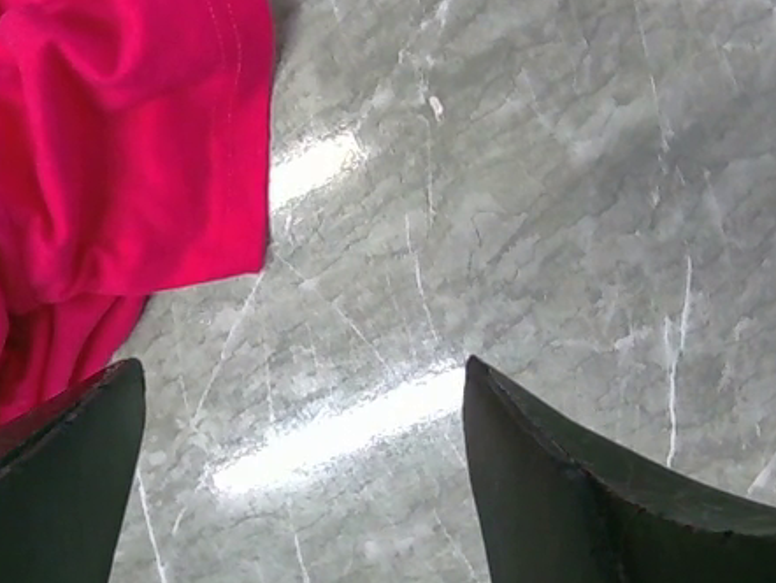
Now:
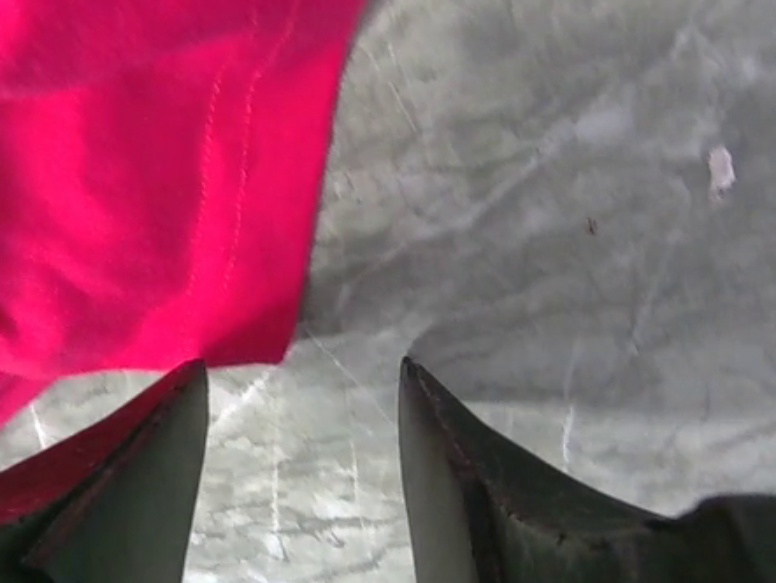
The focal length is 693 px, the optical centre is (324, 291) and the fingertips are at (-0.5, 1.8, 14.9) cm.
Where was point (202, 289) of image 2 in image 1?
[214, 228]
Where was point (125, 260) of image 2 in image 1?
[175, 207]
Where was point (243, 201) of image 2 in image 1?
[231, 171]
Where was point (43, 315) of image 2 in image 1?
[134, 245]
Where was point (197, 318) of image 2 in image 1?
[212, 247]
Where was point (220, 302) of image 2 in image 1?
[223, 236]
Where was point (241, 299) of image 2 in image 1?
[234, 233]
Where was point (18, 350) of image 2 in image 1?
[120, 271]
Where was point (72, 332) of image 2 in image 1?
[148, 258]
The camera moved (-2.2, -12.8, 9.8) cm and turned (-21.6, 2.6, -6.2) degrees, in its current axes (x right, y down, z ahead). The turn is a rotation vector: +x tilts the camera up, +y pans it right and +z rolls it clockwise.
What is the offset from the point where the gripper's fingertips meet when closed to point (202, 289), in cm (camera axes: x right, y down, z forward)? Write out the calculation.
In image 1: (214, 228)
Lens distortion: small
Corrected for the turn = (214, 228) rotated by (21.6, -2.6, 6.2) degrees = (190, -76)
Parallax in y = -76 - 289 = -365 px
Pixels from centre = -76 - 291 = -367 px
Depth = (focal length * move down - pixels from centre * move ahead) / parallax = (693 * (-12.8) - (-367) * 9.8) / (-365) = (-8870.4 - (-3596.6)) / (-365) = -5273.8 / (-365) = 14.4 cm
Right of the camera = (x - centre x) * depth / focal length = (202 - 324) * 14.4 / 693 = -2.5 cm
Down from the camera = (y - centre y) * depth / focal length = (289 - 291) * 14.4 / 693 = 0.0 cm
From the fingertips = (right, down, depth) - fingertips = (-2.5, 0.0, 14.4) - (-0.5, 1.8, 14.9) = (-2.0, -1.8, -0.5) cm
Between the fingers? maybe
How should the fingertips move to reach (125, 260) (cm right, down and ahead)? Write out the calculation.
In image 1: (175, 207)
Lens distortion: small
Corrected for the turn = (175, 207) rotated by (21.6, -2.6, 6.2) degrees = (146, -109)
Parallax in y = -109 - 260 = -369 px
Pixels from centre = -109 - 291 = -400 px
Depth = (focal length * move down - pixels from centre * move ahead) / parallax = (693 * (-12.8) - (-400) * 9.8) / (-369) = (-8870.4 - (-3920)) / (-369) = -4950.4 / (-369) = 13.4 cm
Right of the camera = (x - centre x) * depth / focal length = (125 - 324) * 13.4 / 693 = -3.8 cm
Down from the camera = (y - centre y) * depth / focal length = (260 - 291) * 13.4 / 693 = -0.6 cm
From the fingertips = (right, down, depth) - fingertips = (-3.8, -0.6, 13.4) - (-0.5, 1.8, 14.9) = (-3.3, -2.4, -1.5) cm
Between the fingers? no
